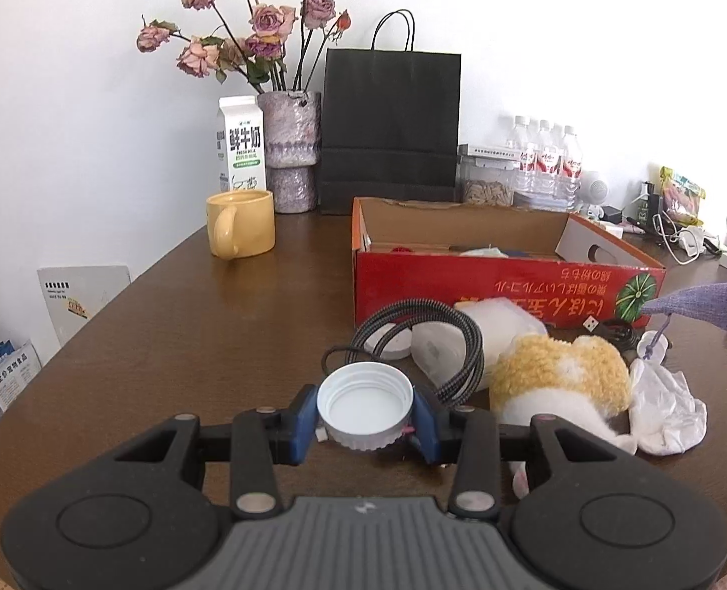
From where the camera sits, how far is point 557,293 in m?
0.306

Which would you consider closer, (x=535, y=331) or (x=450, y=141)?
(x=535, y=331)

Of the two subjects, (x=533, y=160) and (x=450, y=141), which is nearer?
(x=450, y=141)

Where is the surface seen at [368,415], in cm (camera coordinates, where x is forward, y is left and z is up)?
(13.0, -0.2, -4.3)

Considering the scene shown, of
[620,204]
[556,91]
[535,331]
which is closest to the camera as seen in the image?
[535,331]

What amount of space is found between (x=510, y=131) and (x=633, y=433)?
0.724m

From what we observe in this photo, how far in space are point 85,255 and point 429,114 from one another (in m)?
0.982

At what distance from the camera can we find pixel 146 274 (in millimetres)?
433

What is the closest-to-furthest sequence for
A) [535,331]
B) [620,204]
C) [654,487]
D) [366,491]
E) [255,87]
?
[654,487] → [366,491] → [535,331] → [255,87] → [620,204]

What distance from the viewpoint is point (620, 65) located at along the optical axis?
62.9 centimetres

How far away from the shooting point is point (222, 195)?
51.1cm

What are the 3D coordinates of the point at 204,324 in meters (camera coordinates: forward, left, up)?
(0.327, 0.149, -0.027)

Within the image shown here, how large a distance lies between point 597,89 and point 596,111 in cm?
5.8

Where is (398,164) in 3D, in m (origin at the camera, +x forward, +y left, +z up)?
(0.667, -0.065, 0.243)

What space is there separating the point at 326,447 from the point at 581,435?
15.7cm

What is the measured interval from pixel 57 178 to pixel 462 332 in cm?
113.1

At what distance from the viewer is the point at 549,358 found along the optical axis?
0.626 ft

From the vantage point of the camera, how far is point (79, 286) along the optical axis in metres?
0.899

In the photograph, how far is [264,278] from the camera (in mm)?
422

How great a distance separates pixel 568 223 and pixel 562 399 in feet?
1.387

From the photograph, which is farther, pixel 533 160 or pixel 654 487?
pixel 533 160

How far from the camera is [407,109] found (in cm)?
62.4

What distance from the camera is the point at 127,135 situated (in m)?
0.727
